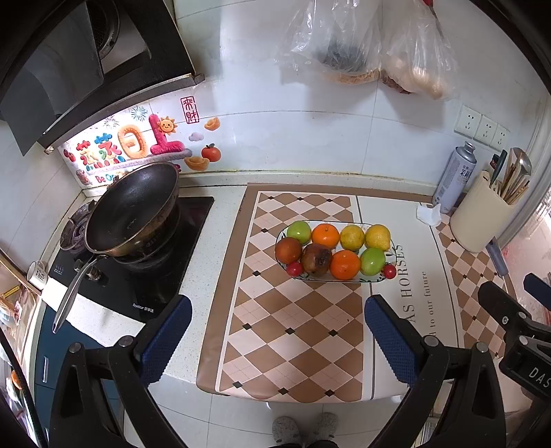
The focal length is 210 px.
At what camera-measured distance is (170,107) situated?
0.443 metres

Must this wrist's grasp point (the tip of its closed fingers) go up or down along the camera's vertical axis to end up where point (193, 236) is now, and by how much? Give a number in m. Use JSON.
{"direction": "up", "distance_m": 0.029}

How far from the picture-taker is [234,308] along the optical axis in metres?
0.403

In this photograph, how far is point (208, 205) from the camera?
0.591 metres

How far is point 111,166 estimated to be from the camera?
1.981 feet

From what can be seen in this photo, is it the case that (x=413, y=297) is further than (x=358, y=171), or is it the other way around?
(x=358, y=171)

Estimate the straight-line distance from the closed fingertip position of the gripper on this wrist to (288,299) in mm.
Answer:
296

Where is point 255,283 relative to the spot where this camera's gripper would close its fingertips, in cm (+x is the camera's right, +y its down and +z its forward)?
(-4.6, 7.0, 30.4)

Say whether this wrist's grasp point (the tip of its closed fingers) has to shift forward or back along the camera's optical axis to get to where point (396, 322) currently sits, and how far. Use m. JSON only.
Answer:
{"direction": "back", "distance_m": 0.052}

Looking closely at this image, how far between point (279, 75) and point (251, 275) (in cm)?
45.6

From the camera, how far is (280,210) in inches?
22.06

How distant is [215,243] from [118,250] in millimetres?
239

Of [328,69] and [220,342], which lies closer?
[328,69]

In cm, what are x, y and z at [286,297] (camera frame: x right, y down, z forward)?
(2.0, 12.7, 41.2)

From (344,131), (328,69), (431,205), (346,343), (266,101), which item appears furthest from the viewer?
(431,205)

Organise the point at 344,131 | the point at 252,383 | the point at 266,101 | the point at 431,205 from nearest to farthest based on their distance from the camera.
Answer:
1. the point at 252,383
2. the point at 266,101
3. the point at 344,131
4. the point at 431,205

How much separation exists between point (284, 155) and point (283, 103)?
0.157 metres

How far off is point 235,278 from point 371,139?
1.593 ft

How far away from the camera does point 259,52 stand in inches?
13.03

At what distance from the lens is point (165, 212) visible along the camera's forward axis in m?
0.397

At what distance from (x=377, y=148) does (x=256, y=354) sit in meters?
0.572

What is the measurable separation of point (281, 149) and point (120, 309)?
1.964 feet

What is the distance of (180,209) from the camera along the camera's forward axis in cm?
58.9

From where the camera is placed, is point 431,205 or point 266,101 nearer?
point 266,101

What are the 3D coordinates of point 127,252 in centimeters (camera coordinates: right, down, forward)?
(-32.4, 4.0, 37.4)

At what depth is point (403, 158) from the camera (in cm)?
50.0

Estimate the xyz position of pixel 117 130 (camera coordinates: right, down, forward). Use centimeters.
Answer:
(-52.6, -34.0, 48.3)
